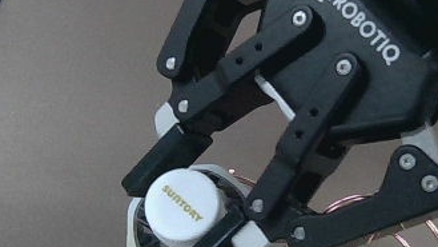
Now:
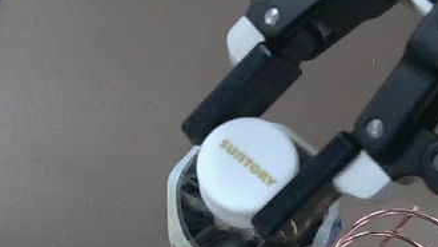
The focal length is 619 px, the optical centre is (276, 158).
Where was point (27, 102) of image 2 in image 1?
[28, 104]
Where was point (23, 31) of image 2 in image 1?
[24, 33]
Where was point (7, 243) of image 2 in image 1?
[8, 246]
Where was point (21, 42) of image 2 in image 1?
[23, 44]
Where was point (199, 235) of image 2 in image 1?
moved
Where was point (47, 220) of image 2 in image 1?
[48, 223]
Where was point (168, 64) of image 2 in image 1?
hidden
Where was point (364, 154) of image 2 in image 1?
moved
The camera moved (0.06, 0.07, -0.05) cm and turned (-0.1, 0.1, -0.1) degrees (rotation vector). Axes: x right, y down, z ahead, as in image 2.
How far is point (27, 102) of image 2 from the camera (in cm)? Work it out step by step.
Match in image 1: (28, 104)
Lens distortion: small
Corrected for the turn = (28, 104) rotated by (0.1, -0.1, 0.1) degrees = (27, 102)
Disparity in x = 27 - 27 = 0 px, too small to triangulate
Depth ≈ 48.3 cm
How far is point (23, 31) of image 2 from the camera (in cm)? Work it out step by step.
Match in image 1: (24, 33)
Lens distortion: small
Corrected for the turn = (24, 33) rotated by (0.1, -0.1, 0.1) degrees = (23, 31)
Disparity in x = 23 - 23 = 0 px, too small to triangulate
Depth ≈ 50.3 cm
